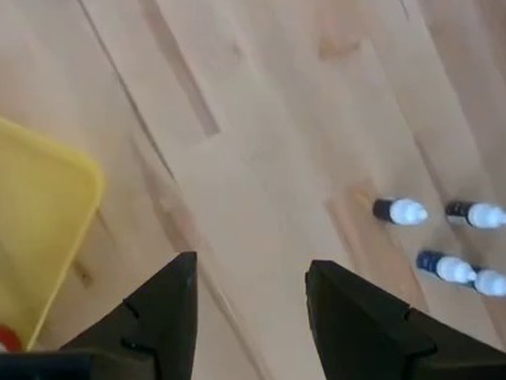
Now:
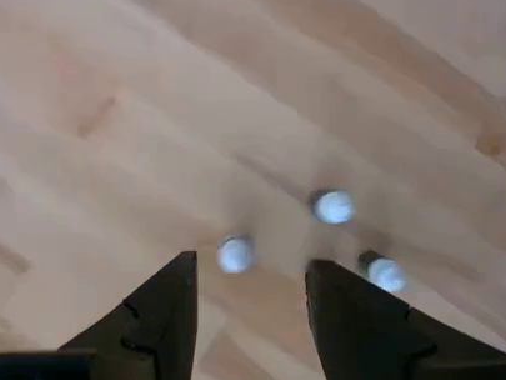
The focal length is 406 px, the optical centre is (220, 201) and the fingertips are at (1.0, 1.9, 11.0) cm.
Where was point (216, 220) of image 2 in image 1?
[379, 180]
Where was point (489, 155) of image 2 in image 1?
out of view
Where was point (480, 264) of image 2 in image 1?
out of view
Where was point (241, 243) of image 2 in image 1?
[416, 204]
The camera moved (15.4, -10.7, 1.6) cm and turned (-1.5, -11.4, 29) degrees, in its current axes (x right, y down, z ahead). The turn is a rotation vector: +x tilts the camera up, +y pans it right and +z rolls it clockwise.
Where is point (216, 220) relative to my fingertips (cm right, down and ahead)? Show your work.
In image 1: (379, 180)
Lens distortion: small
Corrected for the turn = (379, 180) rotated by (1.5, 11.4, -29) degrees = (441, 63)
Disparity in x = 441 - 216 = 225 px
Pixels from centre = 441 - 220 = 221 px
Depth = (focal length * move right - pixels from centre * move ahead) / disparity = (406 * 15.4 - 221 * 1.6) / 225 = (6252.4 - 353.6) / 225 = 5898.8 / 225 = 26.2 cm
Right of the camera = (x - centre x) * depth / focal length = (216 - 220) * 26.2 / 406 = -0.3 cm
Down from the camera = (y - centre y) * depth / focal length = (220 - 201) * 26.2 / 406 = 1.2 cm
From the fingertips = (right, down, depth) - fingertips = (-0.3, 1.2, 26.2) - (1.0, 1.9, 11.0) = (-1.3, -0.7, 15.2) cm
If I closed now, would that point be between the fingertips? no
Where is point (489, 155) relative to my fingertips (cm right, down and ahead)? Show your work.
In image 1: out of view, so can't triangulate
Depth by eye: about 25.5 cm
Right of the camera: about 17.1 cm
Down from the camera: about -2.9 cm
From the fingertips = (right, down, depth) - fingertips = (17.1, -2.9, 25.5) - (1.0, 1.9, 11.0) = (16.1, -4.8, 14.5) cm
If I closed now, would that point be between the fingertips? no
